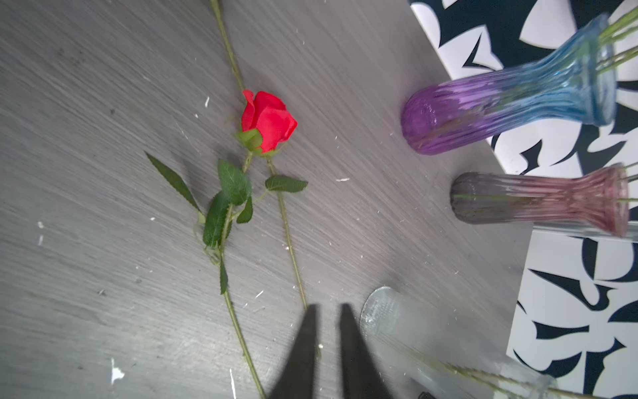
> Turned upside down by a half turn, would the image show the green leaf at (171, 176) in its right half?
Yes
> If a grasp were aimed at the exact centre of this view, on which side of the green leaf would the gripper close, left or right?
Right
